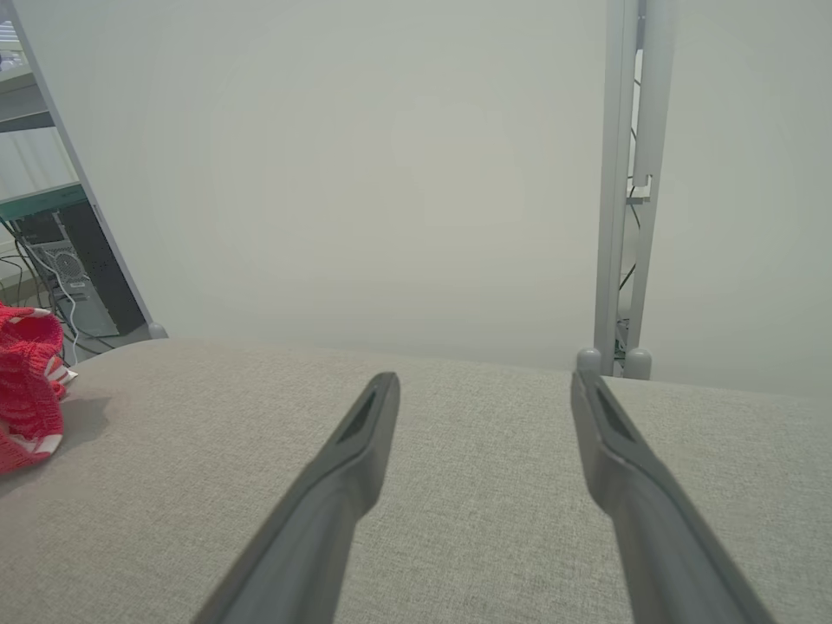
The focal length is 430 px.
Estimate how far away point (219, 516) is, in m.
0.274
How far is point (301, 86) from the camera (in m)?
0.629
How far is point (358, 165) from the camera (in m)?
0.662
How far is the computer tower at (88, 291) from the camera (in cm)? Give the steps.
True size ≈ 40.5 cm
Edge pixels: (50, 210), (110, 336)
Size in the image = √((110 − 50)² + (336 − 210)²) = 140 px
Distance from the camera = focal length × true size ÷ size in the image = 430 × 40.5 ÷ 140 = 124.4 cm
